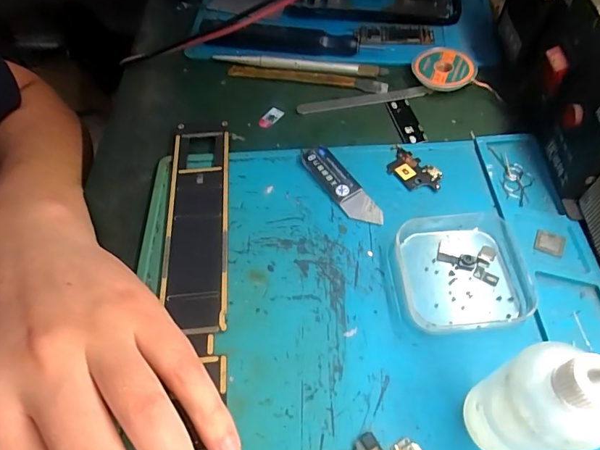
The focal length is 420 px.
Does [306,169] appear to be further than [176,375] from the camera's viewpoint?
Yes

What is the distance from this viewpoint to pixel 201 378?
176 mm

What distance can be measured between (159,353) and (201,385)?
22 millimetres

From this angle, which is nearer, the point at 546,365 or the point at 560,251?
the point at 546,365

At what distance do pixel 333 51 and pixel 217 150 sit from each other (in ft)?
0.396

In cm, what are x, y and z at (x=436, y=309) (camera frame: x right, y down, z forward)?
(7.1, 4.3, 21.3)

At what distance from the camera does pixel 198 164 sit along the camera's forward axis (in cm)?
27.4

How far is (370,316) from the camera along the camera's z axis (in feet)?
0.700

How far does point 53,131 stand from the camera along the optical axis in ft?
1.015

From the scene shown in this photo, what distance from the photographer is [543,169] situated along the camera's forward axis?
0.251m

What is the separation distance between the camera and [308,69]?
1.040 ft

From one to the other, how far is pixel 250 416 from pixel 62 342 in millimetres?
85

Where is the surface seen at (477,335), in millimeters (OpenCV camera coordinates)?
(88, 54, 203)

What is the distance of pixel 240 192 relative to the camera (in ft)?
0.855

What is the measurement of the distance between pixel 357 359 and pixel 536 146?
0.573 feet

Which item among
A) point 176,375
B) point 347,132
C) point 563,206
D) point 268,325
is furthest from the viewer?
point 347,132

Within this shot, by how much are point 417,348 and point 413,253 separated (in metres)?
0.052

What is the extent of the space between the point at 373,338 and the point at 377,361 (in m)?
0.012

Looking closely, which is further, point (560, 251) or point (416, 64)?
point (416, 64)

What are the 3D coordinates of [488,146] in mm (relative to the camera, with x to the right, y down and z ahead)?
(122, -51, 269)

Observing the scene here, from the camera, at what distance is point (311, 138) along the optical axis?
28.4 centimetres

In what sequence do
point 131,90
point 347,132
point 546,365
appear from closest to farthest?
point 546,365, point 347,132, point 131,90

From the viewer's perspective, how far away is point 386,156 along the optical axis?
27.0 centimetres
